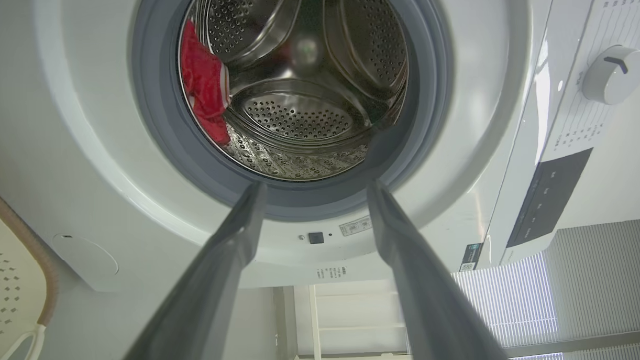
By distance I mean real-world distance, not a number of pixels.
Input: how far between pixel <119, 145> and pixel <55, 97>
No need to be exact.
Output: Around 8 centimeters.
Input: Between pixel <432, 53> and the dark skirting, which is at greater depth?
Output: Not visible.
Input: Quick one: depth of pixel <411, 19>? No need to be exact.
Output: Around 23 centimeters.
Input: Find the clothes. Give the pixel, then the depth in cm.
Output: <202, 88>, 43 centimeters
